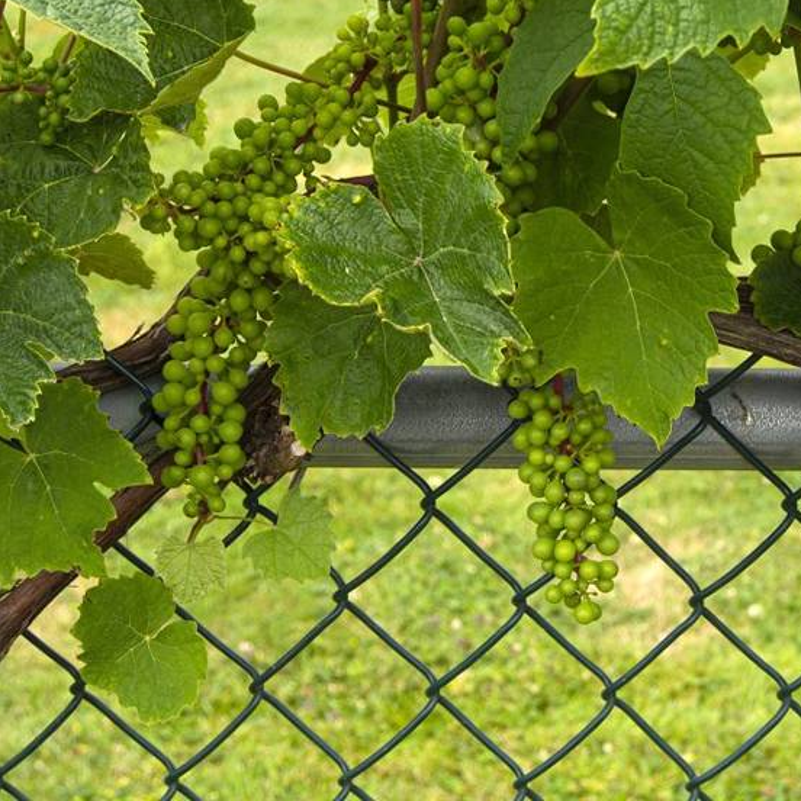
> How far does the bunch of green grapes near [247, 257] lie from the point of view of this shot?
1.042 m
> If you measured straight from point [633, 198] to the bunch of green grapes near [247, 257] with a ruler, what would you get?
0.166 m
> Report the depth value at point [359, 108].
1.057 m
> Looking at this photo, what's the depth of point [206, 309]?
1.056 m
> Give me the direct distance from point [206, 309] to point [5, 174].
0.100 m
